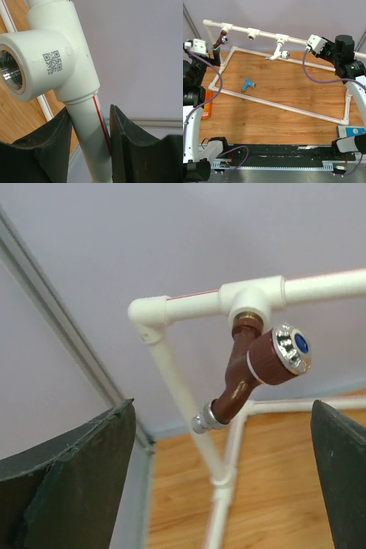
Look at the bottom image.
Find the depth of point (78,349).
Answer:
Roughly 626 mm.
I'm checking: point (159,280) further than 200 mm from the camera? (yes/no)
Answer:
Yes.
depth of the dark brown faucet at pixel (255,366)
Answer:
Roughly 211 mm.
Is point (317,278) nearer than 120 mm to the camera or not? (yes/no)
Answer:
No.
